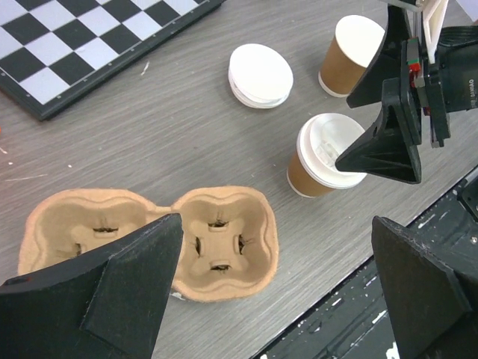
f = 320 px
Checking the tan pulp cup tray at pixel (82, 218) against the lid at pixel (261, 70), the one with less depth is the tan pulp cup tray.
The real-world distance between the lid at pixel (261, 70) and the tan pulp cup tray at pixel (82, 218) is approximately 286 mm.
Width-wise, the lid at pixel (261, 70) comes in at 91 mm.
